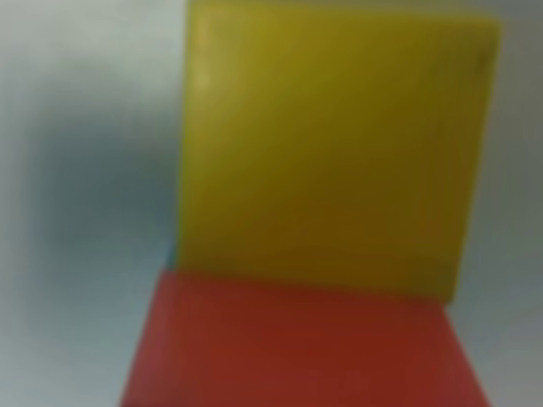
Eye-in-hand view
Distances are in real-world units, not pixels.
1. Let me check the distance from the spot at <74, 256> to the spot at <119, 307>.
1.3 cm
2. Let me check the distance from the spot at <485, 259> to the spot at <300, 5>.
6.9 cm
3. Let me check the distance from the spot at <179, 121> to the spot at <398, 198>.
5.1 cm
4. Could you estimate how far the spot at <300, 5> is from the camera?
12.0 cm
